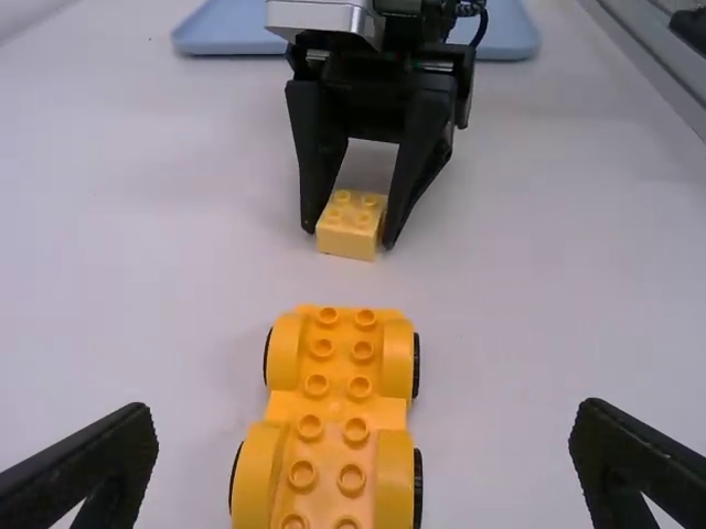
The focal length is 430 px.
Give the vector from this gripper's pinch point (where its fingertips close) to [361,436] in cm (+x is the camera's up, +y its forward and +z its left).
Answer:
(-2.4, 5.4, 0.1)

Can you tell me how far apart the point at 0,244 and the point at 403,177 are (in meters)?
0.238

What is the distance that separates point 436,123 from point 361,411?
14.0 centimetres

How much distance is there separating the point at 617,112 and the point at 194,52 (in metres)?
0.402

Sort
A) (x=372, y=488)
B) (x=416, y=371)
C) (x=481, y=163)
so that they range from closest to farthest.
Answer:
(x=372, y=488) → (x=416, y=371) → (x=481, y=163)

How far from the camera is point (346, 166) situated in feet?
0.990

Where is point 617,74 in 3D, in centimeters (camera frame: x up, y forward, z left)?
(18.4, 40.3, -24.1)

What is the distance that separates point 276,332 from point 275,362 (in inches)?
0.46

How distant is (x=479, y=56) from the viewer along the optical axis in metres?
0.421

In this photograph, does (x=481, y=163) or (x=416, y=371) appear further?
(x=481, y=163)

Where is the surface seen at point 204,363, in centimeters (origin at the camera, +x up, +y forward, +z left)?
(-4.3, 19.6, 7.2)

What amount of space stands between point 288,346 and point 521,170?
0.215 meters

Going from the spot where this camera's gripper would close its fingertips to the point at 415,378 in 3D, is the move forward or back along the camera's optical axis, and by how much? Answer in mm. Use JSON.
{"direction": "forward", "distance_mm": 75}

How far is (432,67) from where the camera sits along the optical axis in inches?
8.56

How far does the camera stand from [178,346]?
0.663 ft

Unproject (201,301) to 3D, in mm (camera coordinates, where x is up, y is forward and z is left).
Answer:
(-17, 220, 83)

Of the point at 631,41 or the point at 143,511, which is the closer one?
the point at 143,511

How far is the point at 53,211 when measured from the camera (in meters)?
0.271

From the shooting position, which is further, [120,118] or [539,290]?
[120,118]

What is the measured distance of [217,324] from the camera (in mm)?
211

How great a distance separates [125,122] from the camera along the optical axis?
34.8 centimetres

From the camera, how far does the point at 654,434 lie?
73mm

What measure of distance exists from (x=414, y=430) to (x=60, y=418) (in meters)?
0.147

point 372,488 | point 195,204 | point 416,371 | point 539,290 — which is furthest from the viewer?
point 195,204

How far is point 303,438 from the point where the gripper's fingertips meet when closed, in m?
0.064

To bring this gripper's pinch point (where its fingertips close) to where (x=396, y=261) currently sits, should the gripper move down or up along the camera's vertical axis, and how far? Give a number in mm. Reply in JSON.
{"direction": "up", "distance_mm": 38}

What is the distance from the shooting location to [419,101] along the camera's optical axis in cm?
21.3
